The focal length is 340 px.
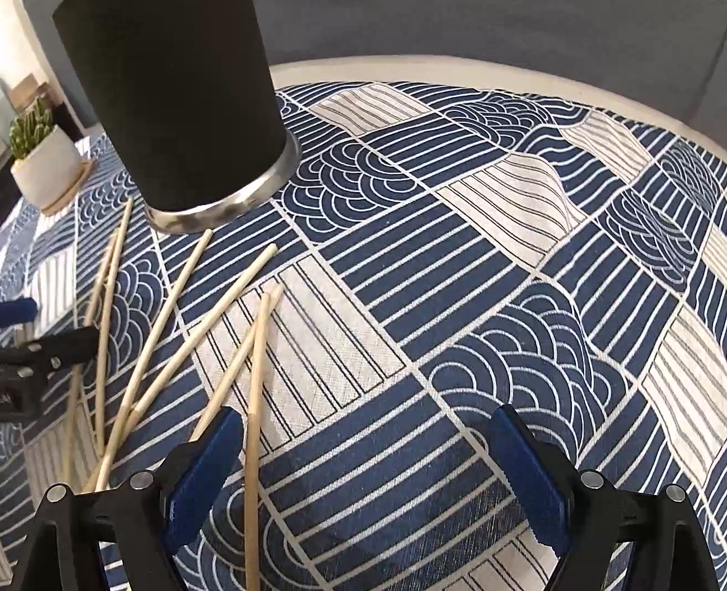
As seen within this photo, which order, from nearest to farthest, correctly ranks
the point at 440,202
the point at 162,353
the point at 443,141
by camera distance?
the point at 162,353
the point at 440,202
the point at 443,141

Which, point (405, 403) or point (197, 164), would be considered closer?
point (405, 403)

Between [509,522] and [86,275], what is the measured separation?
0.278 m

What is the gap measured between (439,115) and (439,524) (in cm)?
26.1

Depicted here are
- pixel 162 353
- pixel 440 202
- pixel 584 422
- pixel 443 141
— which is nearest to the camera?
pixel 584 422

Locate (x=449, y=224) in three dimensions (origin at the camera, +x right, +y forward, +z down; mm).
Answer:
(44, 169, -37)

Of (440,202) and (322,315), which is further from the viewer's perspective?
(440,202)

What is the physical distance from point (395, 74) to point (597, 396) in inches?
13.02

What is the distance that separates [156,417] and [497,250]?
17.8 centimetres

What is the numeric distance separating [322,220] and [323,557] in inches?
6.14

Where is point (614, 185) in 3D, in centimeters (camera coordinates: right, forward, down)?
(17.6, 18.3, -8.1)

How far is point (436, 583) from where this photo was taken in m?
0.083

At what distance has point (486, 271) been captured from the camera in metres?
0.151

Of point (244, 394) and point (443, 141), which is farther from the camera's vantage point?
point (443, 141)

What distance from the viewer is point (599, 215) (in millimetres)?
167

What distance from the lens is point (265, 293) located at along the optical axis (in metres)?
0.150

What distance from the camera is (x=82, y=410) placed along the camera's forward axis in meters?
0.126

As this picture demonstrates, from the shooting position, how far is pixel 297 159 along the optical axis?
21.1 cm

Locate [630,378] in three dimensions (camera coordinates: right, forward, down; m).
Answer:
(0.119, 0.113, 0.034)

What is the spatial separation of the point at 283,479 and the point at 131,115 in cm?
18.1

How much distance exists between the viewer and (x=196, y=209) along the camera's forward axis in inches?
7.04

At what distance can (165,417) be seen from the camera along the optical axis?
0.406 feet

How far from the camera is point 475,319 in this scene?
0.453 feet
